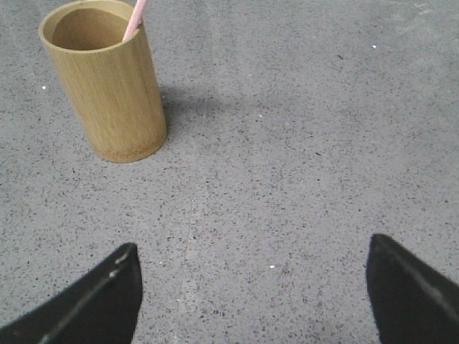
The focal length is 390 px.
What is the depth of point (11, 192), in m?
0.362
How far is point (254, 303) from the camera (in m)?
0.295
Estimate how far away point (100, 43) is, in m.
0.357
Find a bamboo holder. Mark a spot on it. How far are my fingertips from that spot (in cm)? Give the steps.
Where the fingertips would meet: at (258, 267), depth ≈ 11.7 cm
Bamboo holder: at (106, 74), depth ≈ 30.4 cm
Ahead = object depth - fingertip depth = 30.4 - 11.7 = 18.7 cm
Right of the fingertips ≈ -11.7 cm
Down from the fingertips ≈ -10.0 cm
Total distance = √(ahead² + right² + down²) = √(18.7² + (-11.7)² + (-10.0)²) = 24.2 cm
